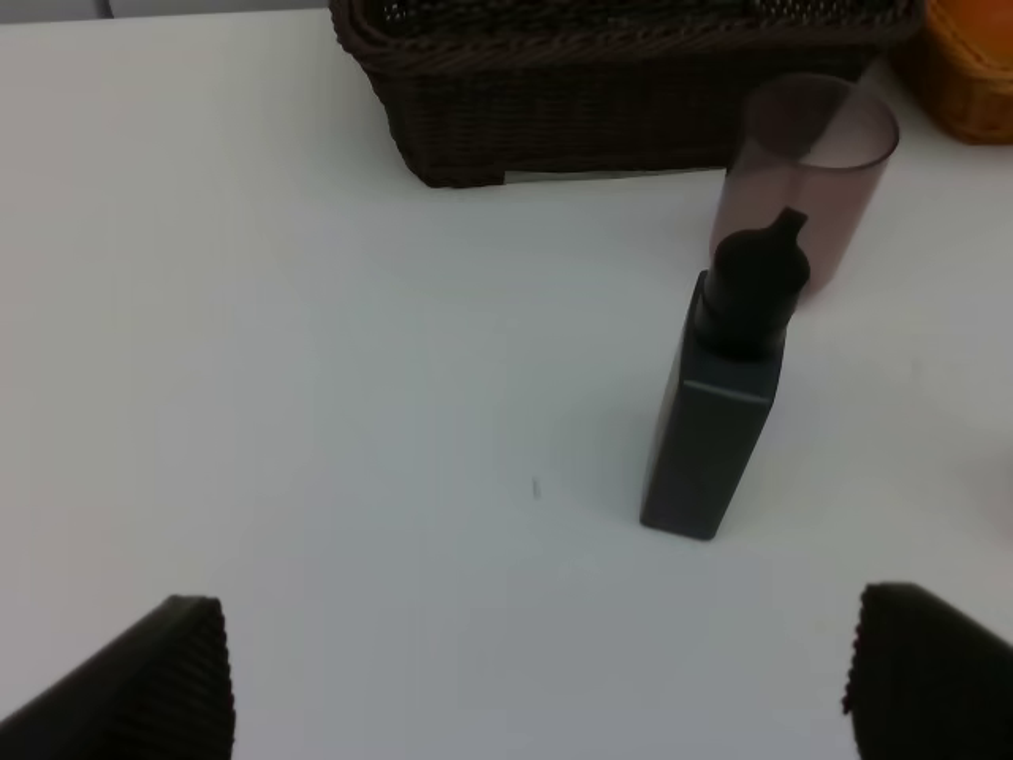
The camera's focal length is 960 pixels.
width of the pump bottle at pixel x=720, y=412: 3.5 cm
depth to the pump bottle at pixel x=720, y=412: 33.4 cm
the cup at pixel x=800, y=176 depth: 42.4 cm
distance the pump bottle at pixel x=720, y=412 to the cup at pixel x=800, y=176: 14.6 cm
